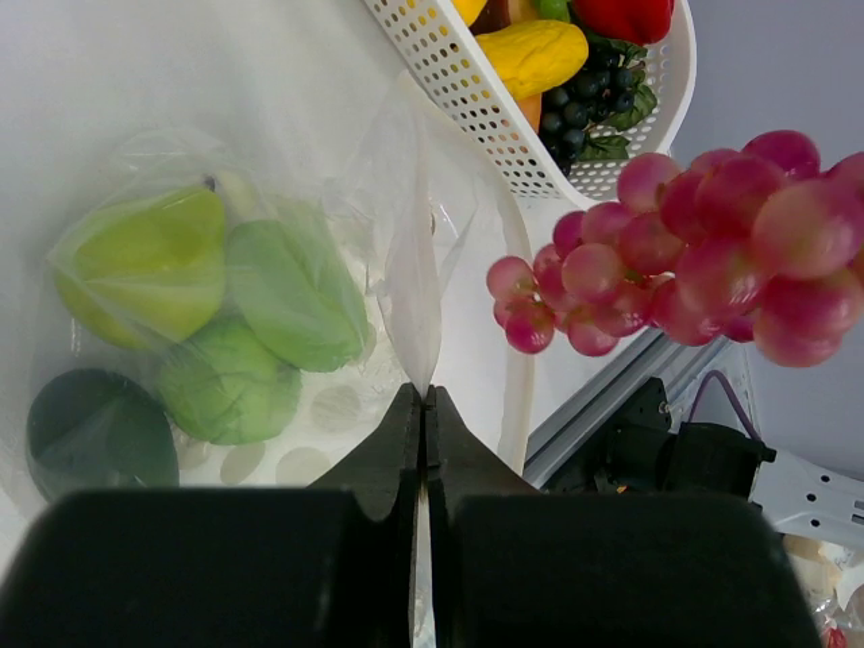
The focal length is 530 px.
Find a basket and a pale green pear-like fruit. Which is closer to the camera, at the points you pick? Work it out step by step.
Basket: pixel (448, 64), depth ≈ 34.0 cm
Pale green pear-like fruit: pixel (139, 269), depth ≈ 24.7 cm
Comparison: 24.7 < 34.0
Answer: pale green pear-like fruit
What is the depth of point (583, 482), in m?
0.514
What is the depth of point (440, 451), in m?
0.094
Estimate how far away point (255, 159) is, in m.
0.321
